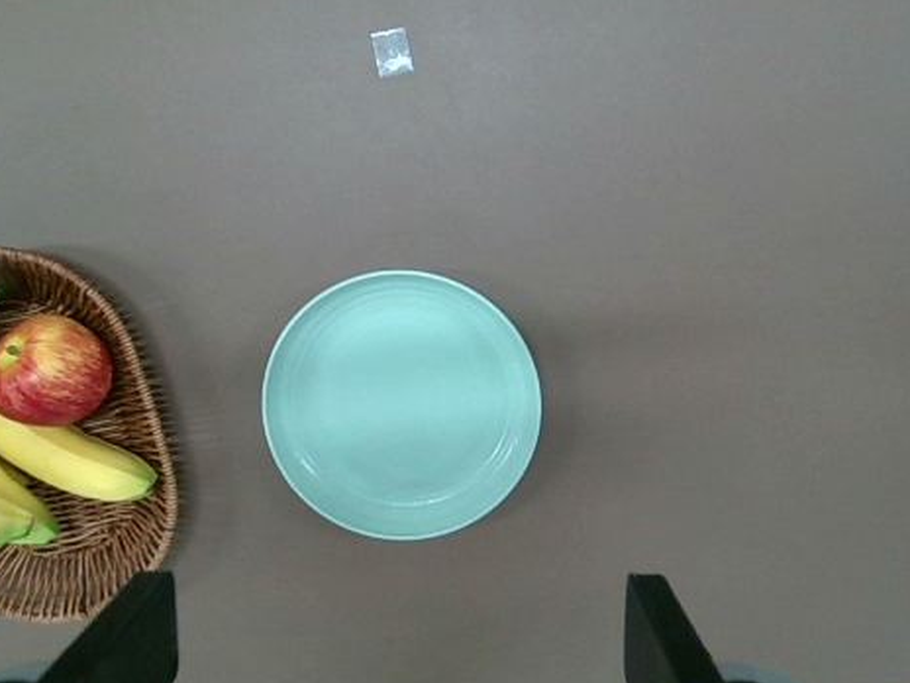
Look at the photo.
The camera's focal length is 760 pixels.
**Question:** Would a gripper entering from the left border of the photo reach the red-yellow apple sooner than one entering from the right border?
**Answer:** yes

**Question:** Which way should the camera pan to push the red-yellow apple further from the centre of the view, right or left?
**Answer:** right

